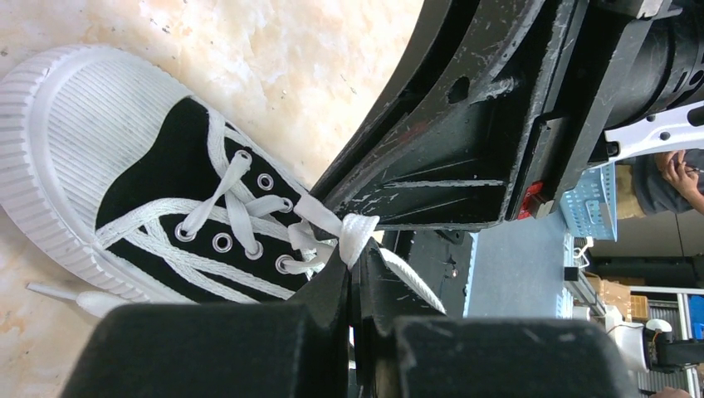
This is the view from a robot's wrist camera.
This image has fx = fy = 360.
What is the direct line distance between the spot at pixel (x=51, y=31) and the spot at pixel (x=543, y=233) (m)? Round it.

0.71 meters

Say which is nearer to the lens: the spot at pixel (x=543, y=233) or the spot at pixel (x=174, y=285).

the spot at pixel (x=174, y=285)

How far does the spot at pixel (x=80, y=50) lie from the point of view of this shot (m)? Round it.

0.14 meters

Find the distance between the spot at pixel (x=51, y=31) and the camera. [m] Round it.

0.16 meters

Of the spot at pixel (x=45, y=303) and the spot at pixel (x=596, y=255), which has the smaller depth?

the spot at pixel (x=45, y=303)

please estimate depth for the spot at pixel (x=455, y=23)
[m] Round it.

0.13 meters

